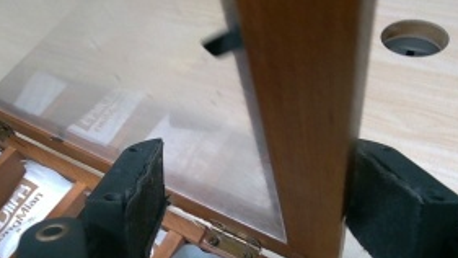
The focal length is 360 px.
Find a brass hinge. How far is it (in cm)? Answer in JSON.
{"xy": [238, 247], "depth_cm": 14.7}
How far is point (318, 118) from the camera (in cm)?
6.1
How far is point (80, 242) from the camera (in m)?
0.061
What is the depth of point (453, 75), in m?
0.253
